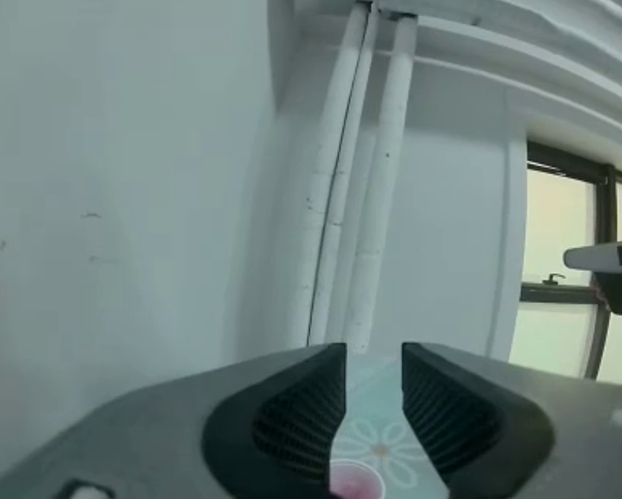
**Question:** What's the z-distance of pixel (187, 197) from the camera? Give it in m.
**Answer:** Around 0.636 meters.

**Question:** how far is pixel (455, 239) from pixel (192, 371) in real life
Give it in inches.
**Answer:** Around 41.3 inches.

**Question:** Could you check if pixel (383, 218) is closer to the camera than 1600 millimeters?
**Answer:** Yes.

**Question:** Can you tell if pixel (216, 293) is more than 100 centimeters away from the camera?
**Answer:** No.

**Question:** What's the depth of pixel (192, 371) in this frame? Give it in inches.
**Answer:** Around 28.9 inches.

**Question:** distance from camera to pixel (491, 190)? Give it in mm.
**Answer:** Around 809 millimeters.

